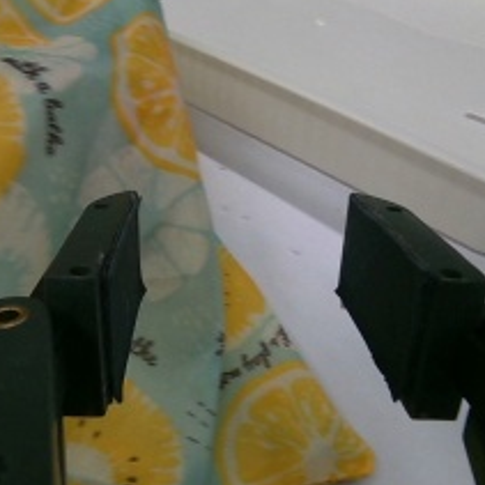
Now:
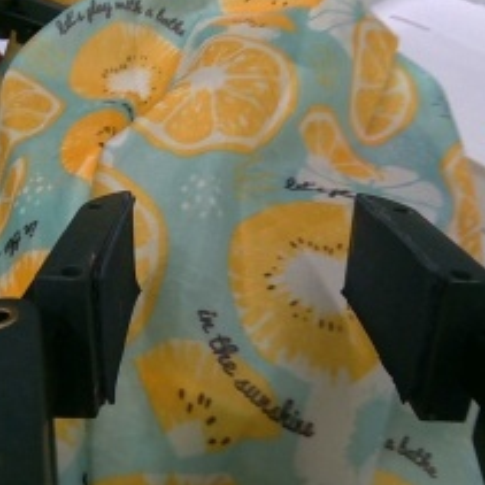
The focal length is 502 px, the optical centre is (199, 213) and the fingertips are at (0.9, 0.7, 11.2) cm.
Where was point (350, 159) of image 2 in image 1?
[23, 33]
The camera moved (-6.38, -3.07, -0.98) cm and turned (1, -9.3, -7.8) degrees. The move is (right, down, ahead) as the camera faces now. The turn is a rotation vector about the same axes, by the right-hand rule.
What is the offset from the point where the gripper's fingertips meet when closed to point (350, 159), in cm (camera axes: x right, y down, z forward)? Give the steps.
In image 1: (23, 33)
Lens distortion: small
Corrected for the turn = (23, 33) rotated by (-1, 9.3, 7.8) degrees = (135, 34)
Parallax in x = 135 - 350 = -215 px
Pixels from centre = 135 - 199 = -64 px
Depth = (focal length * move right - pixels from centre * move ahead) / parallax = (502 * (-6.38) - (-64) * (-0.98)) / (-215) = (-3202.76 - 62.72) / (-215) = -3265.48 / (-215) = 15.2 cm
Right of the camera = (x - centre x) * depth / focal length = (350 - 199) * 15.2 / 502 = 4.6 cm
Down from the camera = (y - centre y) * depth / focal length = (159 - 213) * 15.2 / 502 = -1.6 cm
From the fingertips = (right, down, depth) - fingertips = (4.6, -1.6, 15.2) - (0.9, 0.7, 11.2) = (3.7, -2.3, 4.0) cm
Would closing now pinch that exact spot? no
